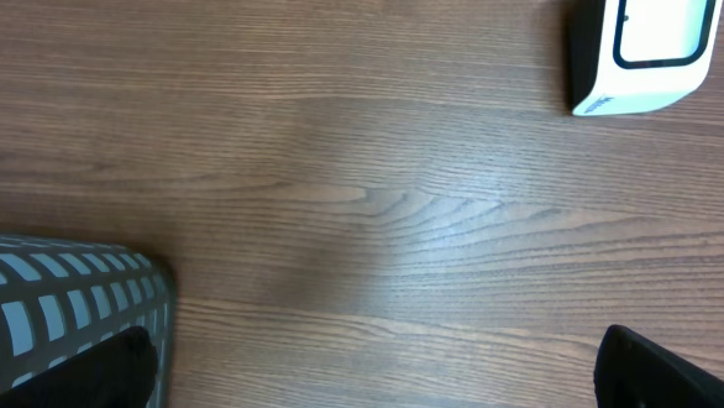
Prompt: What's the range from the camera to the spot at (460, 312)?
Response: I'd say 385 millimetres.

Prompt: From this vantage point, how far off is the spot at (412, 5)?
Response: Around 395 millimetres.

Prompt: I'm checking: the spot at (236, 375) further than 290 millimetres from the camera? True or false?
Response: true

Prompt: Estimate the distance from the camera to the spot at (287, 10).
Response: Maybe 396 millimetres.

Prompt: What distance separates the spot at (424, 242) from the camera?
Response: Looks like 387 millimetres.

